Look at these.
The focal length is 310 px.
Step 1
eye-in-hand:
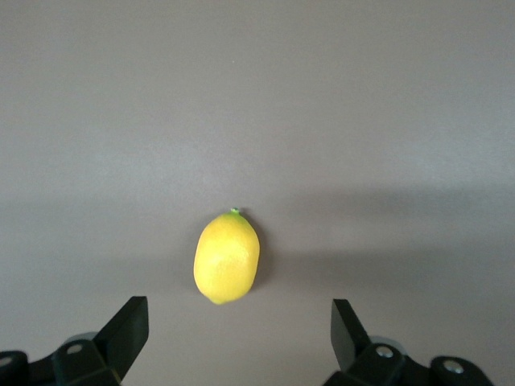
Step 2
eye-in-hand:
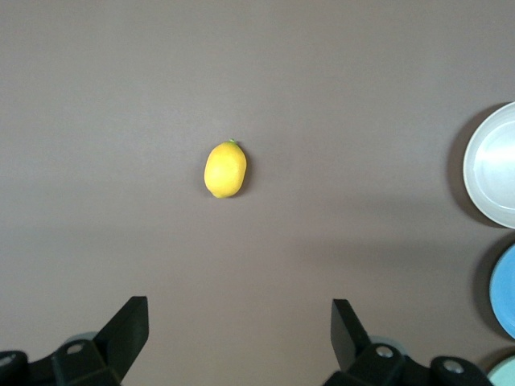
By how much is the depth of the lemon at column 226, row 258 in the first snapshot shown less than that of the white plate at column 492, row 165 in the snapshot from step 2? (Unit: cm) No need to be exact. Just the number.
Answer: 19
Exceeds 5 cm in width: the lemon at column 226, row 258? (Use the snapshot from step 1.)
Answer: Yes
